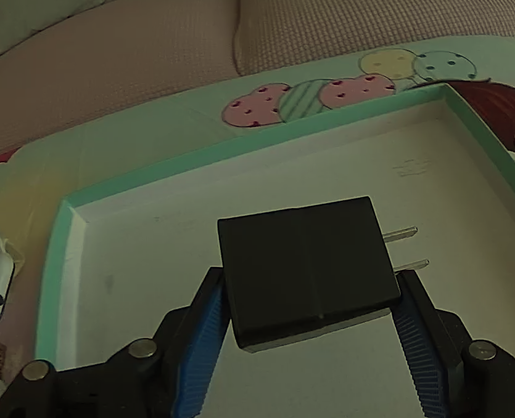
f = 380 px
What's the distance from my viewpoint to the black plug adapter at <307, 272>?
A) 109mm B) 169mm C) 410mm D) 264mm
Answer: A)
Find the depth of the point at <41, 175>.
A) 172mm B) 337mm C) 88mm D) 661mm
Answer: B)
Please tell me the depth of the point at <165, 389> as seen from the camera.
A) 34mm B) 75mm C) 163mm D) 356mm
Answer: B)
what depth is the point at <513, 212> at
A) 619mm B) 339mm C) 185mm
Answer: C)
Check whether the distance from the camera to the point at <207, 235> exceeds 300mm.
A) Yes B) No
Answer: B)
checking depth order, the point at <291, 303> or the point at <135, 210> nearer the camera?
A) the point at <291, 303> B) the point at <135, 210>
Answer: A)
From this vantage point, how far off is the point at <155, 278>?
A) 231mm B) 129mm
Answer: A)
